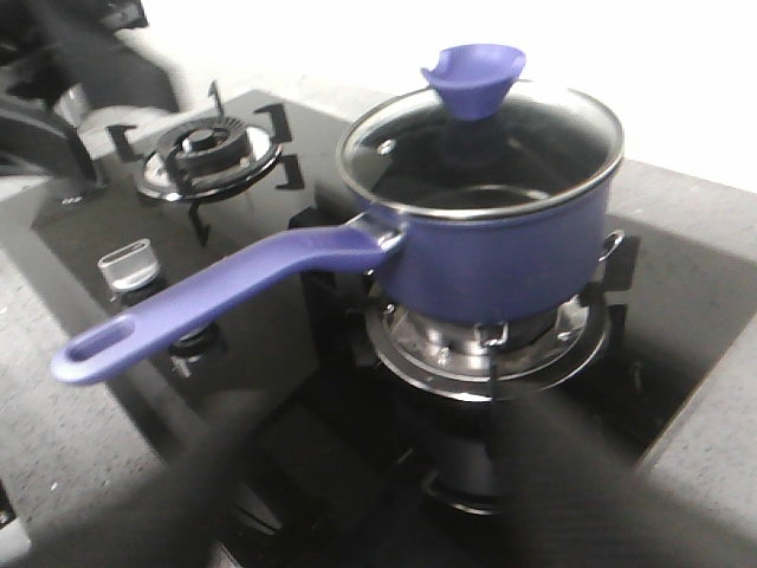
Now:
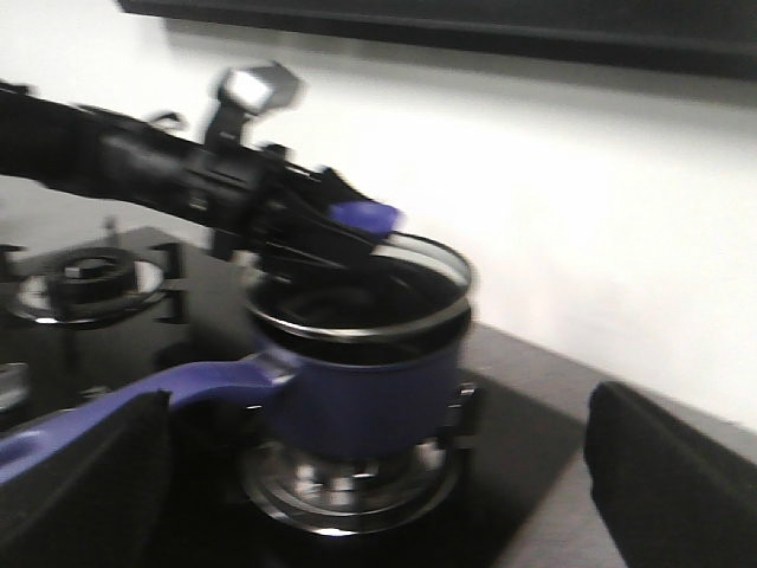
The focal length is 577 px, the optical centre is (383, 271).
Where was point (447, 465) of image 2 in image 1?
[597, 324]
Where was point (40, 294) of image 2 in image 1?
[160, 171]
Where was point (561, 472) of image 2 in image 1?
[740, 326]
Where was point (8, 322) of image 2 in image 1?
[140, 201]
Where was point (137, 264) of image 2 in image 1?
[248, 130]
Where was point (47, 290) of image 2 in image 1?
[165, 167]
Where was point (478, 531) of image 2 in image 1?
[635, 396]
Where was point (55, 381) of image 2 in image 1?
[183, 256]
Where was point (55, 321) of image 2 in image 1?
[180, 196]
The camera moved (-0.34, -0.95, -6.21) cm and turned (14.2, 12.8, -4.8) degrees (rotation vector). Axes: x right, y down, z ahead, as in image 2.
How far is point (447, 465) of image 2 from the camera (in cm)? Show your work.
Same point in image 1: (597, 324)
Lens distortion: small
Without the rotation = (597, 324) rotated by (-14.2, -12.8, 4.8) degrees = (456, 481)
Disparity in y = 481 - 465 = 16 px
Pixels from centre = 481 - 271 = 210 px
Depth = (focal length × move down - pixels from centre × move ahead) / disparity = (577 × (-0.95) - 210 × (-6.21)) / 16 = (-548.15 - (-1304.1)) / 16 = 755.95 / 16 = 47.2 cm
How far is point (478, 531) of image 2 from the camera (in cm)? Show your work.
Same point in image 1: (635, 396)
Lens distortion: small
Without the rotation = (635, 396) rotated by (-14.2, -12.8, 4.8) degrees = (491, 560)
Disparity in y = 560 - 531 = 29 px
Pixels from centre = 560 - 271 = 289 px
Depth = (focal length × move down - pixels from centre × move ahead) / disparity = (577 × (-0.95) - 289 × (-6.21)) / 29 = (-548.15 - (-1794.69)) / 29 = 1246.54 / 29 = 43.0 cm
